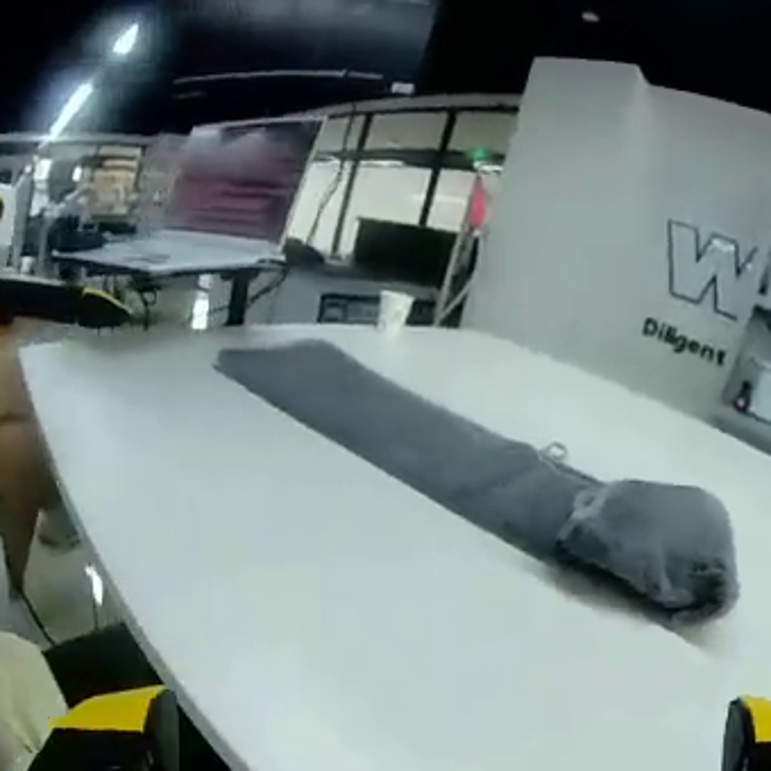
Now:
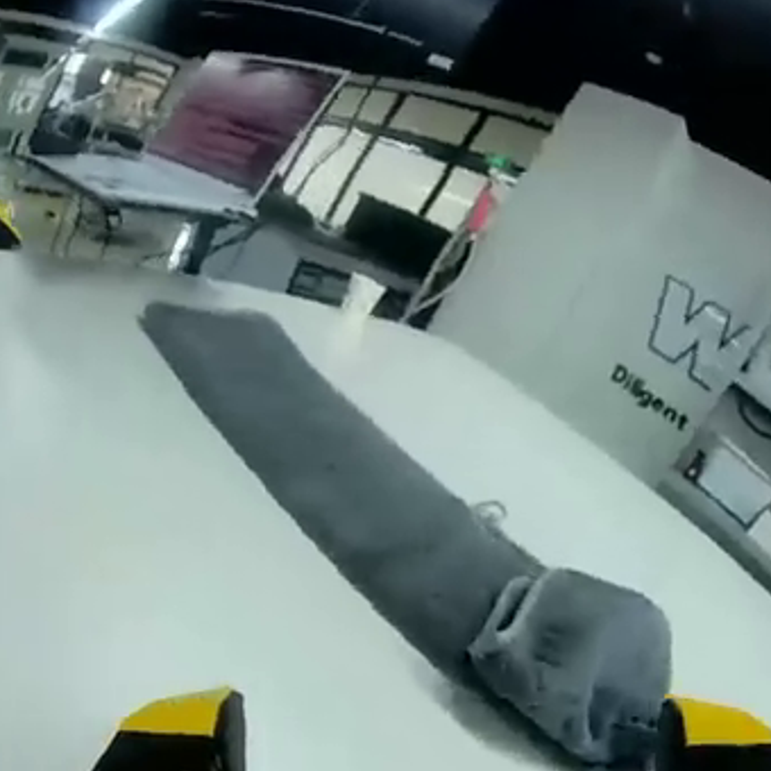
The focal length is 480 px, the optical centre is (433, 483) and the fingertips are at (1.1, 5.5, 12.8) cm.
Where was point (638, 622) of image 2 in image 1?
[696, 505]
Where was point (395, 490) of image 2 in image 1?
[471, 447]
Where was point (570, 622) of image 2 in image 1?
[638, 512]
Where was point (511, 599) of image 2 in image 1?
[583, 504]
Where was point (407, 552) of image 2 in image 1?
[491, 485]
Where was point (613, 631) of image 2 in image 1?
[676, 514]
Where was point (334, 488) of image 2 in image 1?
[422, 453]
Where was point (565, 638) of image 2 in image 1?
[633, 516]
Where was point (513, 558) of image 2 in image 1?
[580, 481]
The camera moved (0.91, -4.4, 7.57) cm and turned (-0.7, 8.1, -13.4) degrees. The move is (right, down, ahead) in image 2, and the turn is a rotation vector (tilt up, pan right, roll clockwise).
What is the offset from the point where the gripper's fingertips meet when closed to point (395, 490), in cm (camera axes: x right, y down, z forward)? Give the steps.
Match in image 1: (471, 447)
Lens distortion: small
Without the rotation = (471, 447) rotated by (0.7, -8.1, 13.4) degrees = (412, 443)
Shift in y = 443 - 490 = -47 px
Pixels from centre = 443 - 483 = -40 px
Depth = (focal length * move down - pixels from centre * move ahead) / shift = (480 * (-4.4) - (-40) * 7.57) / (-47) = (-2112 - (-302.8)) / (-47) = -1809.2 / (-47) = 38.5 cm
Right of the camera = (x - centre x) * depth / focal length = (395 - 433) * 38.5 / 480 = -3.0 cm
Down from the camera = (y - centre y) * depth / focal length = (490 - 483) * 38.5 / 480 = 0.6 cm
Offset = (right, down, depth) - fingertips = (-3.0, 0.6, 38.5) - (1.1, 5.5, 12.8) = (-4.1, -4.9, 25.7) cm
Between the fingers? no
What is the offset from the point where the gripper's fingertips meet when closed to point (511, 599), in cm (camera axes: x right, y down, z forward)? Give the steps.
Match in image 1: (583, 504)
Lens distortion: small
Without the rotation = (583, 504) rotated by (0.7, -8.1, 13.4) degrees = (504, 523)
Shift in y = 523 - 599 = -76 px
Pixels from centre = 523 - 483 = 40 px
Depth = (focal length * move down - pixels from centre * move ahead) / shift = (480 * (-4.4) - 40 * 7.57) / (-76) = (-2112 - 302.8) / (-76) = -2414.8 / (-76) = 31.8 cm
Right of the camera ~ 5.3 cm
Down from the camera ~ 7.9 cm
Offset = (right, down, depth) - fingertips = (5.3, 7.9, 31.8) - (1.1, 5.5, 12.8) = (4.2, 2.4, 19.0) cm
Between the fingers? no
